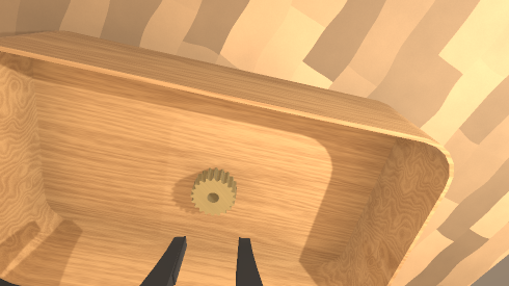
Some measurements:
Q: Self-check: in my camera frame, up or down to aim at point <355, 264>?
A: Needs to go down.
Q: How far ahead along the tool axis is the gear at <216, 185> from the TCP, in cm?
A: The gear at <216, 185> is 8.7 cm ahead.
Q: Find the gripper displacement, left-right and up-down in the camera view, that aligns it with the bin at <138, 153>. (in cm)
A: 7.8 cm to the left and 0.1 cm up in the tool frame.
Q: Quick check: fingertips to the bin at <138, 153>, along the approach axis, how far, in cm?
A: 10.4 cm ahead.
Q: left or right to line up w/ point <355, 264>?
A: Right!
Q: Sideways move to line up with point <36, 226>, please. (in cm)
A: Maybe 16.9 cm to the left.
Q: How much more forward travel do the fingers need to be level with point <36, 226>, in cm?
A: Around 8.2 cm to go.
